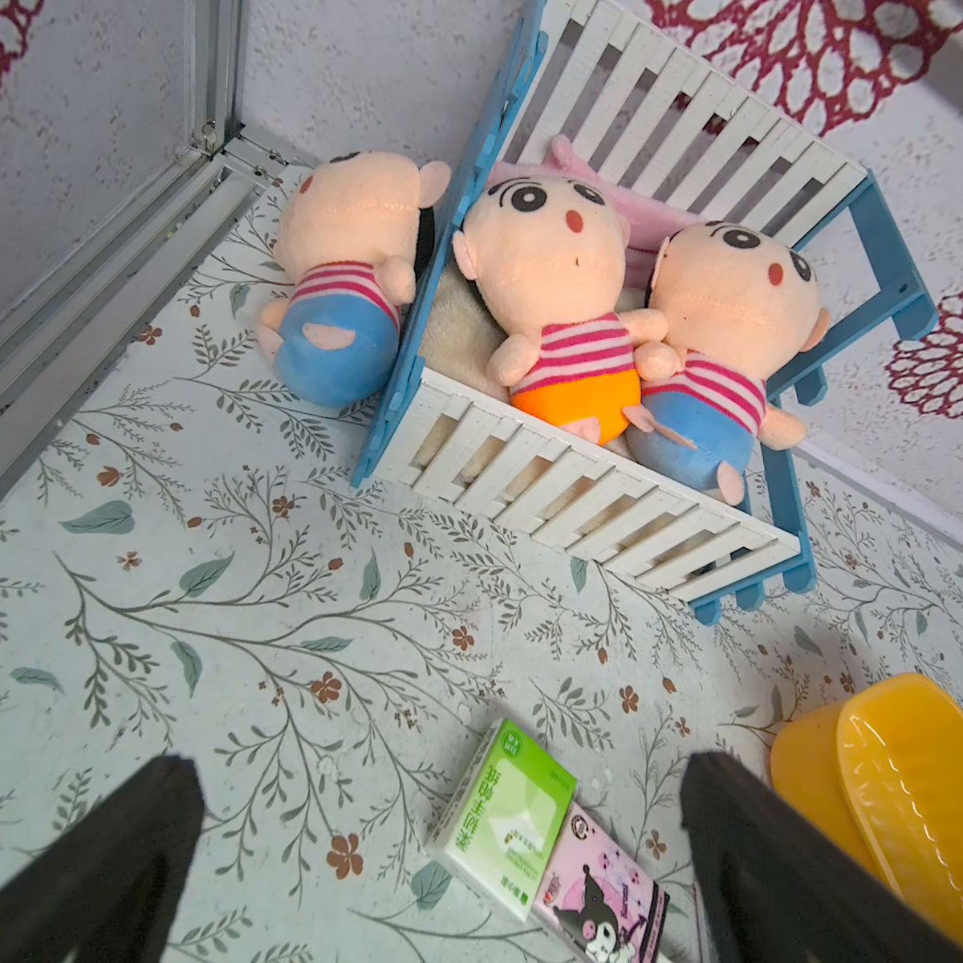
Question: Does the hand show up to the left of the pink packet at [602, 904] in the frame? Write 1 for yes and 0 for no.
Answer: 1

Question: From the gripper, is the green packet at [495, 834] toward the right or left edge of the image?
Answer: right

